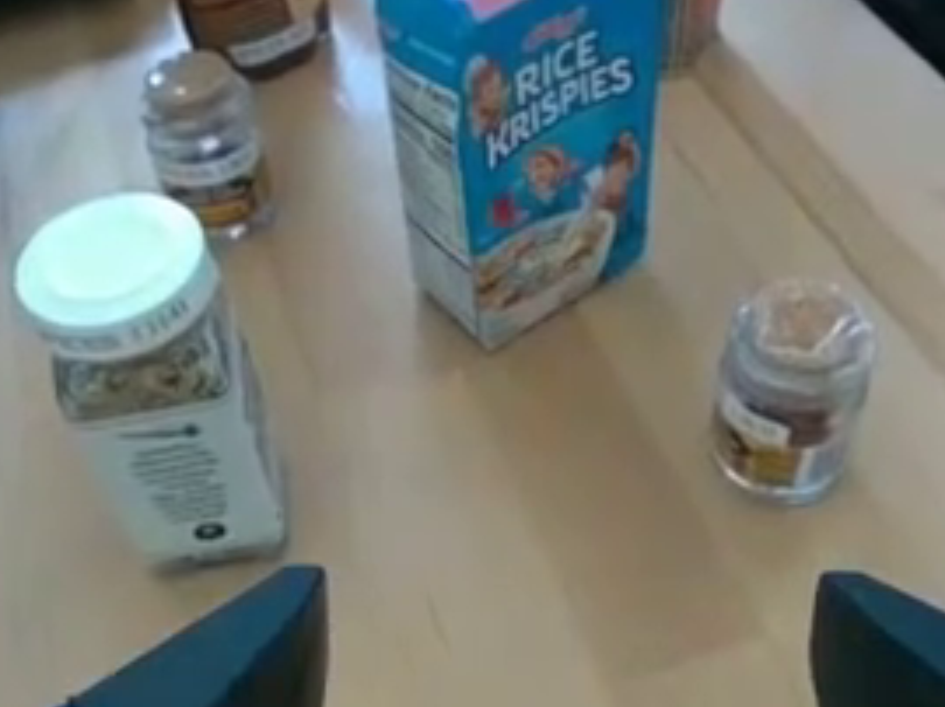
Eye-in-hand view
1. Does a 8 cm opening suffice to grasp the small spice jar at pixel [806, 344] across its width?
Yes.
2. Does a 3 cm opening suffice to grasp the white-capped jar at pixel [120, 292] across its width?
No.
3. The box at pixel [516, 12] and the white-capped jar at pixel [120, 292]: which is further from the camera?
Probably the box.
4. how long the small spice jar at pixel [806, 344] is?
It comes to about 6.3 cm.
